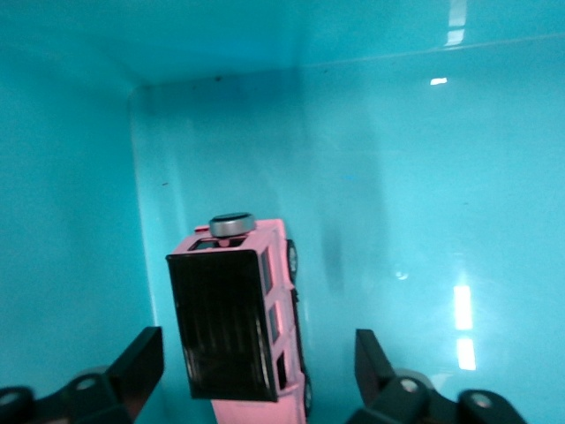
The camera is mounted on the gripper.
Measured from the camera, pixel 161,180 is 20 cm away.
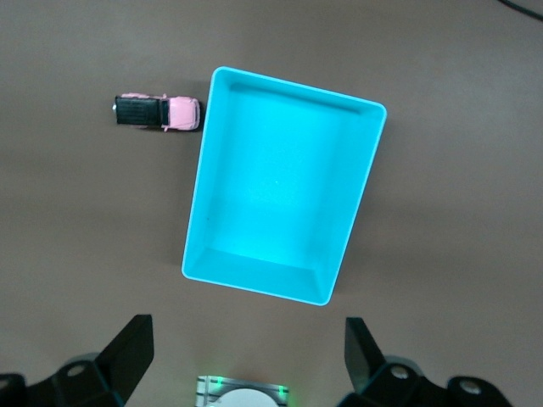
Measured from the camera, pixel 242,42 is 50 cm away.
